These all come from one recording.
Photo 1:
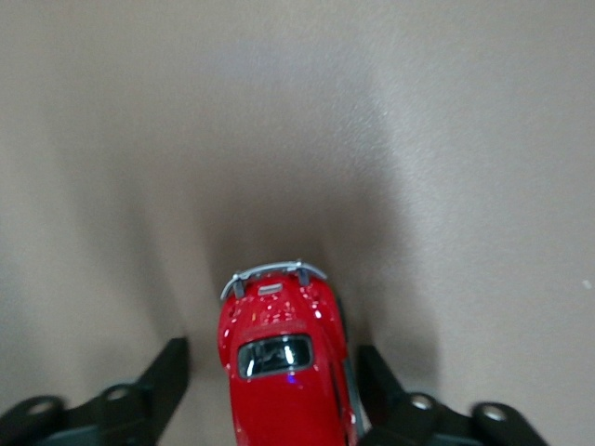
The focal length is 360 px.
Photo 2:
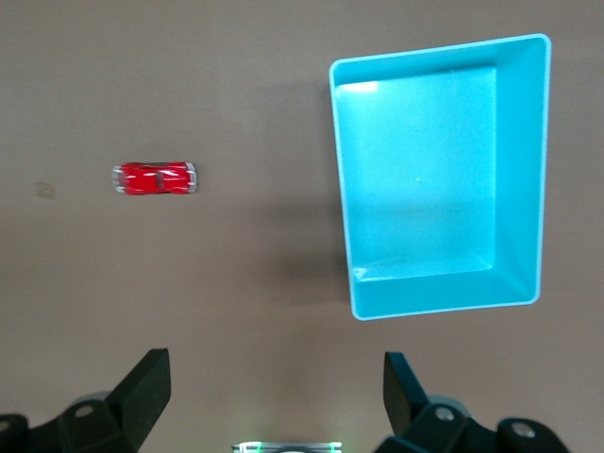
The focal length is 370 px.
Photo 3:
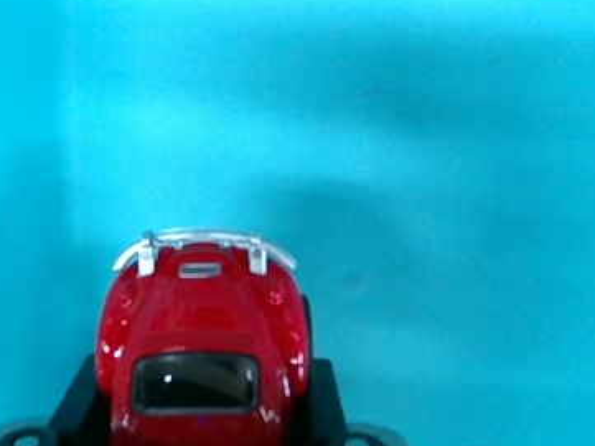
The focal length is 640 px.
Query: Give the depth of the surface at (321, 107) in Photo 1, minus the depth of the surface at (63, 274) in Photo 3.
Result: -10.8 centimeters
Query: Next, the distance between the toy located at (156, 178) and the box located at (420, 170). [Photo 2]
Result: 37.1 centimeters
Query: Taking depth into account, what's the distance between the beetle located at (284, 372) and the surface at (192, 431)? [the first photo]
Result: 7.5 centimeters
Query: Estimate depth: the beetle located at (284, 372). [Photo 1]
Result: 10.6 centimeters
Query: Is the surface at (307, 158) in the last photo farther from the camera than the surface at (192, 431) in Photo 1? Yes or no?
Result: yes
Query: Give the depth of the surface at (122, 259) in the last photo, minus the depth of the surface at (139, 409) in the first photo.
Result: 3.7 centimeters
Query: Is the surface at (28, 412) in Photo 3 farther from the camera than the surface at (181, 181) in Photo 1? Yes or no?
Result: yes
